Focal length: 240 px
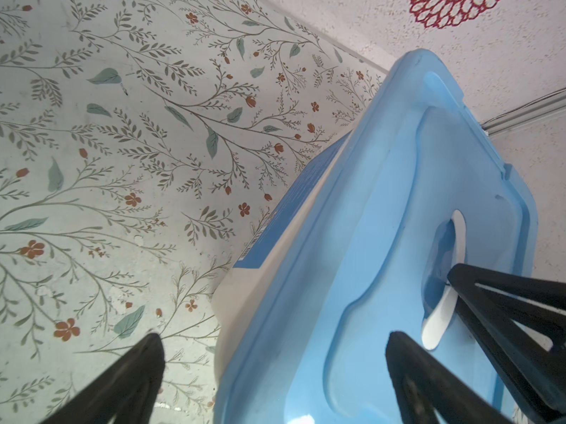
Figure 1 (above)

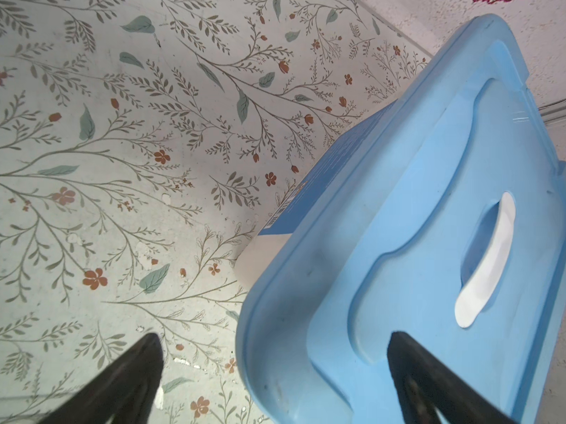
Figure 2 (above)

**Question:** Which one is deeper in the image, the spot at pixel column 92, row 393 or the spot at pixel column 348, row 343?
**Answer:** The spot at pixel column 348, row 343.

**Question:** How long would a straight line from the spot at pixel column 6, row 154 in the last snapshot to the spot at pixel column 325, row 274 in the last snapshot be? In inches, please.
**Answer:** About 11.0 in.

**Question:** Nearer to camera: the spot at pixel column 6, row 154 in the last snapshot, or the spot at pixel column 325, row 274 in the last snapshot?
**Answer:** The spot at pixel column 325, row 274 in the last snapshot.

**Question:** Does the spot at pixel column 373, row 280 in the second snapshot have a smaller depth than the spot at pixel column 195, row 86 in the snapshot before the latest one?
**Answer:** Yep.

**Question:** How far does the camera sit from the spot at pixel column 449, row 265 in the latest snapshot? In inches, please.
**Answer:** About 6.1 in.

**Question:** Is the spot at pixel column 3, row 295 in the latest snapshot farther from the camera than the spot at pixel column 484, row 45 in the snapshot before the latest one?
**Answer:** Nope.

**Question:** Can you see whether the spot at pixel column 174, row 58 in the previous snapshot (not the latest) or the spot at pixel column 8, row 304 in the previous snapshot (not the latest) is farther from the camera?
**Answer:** The spot at pixel column 174, row 58 in the previous snapshot (not the latest).

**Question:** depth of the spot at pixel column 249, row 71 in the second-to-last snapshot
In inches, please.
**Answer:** About 13.9 in.

